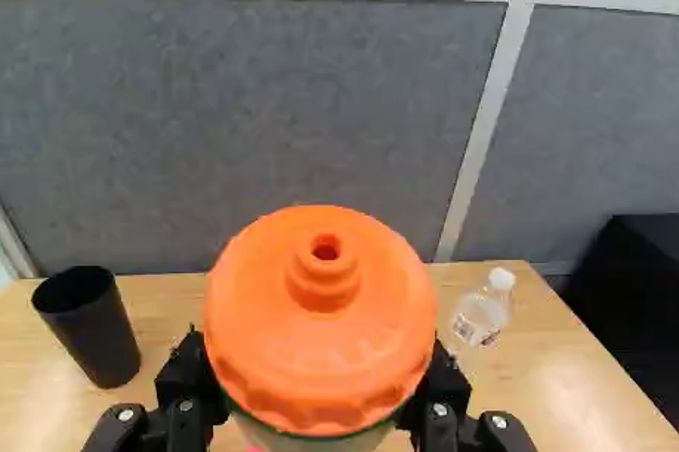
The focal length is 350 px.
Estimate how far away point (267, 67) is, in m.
0.522
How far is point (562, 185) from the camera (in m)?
0.698
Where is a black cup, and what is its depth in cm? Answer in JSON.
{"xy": [107, 356], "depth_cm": 46.2}
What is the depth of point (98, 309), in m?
0.414
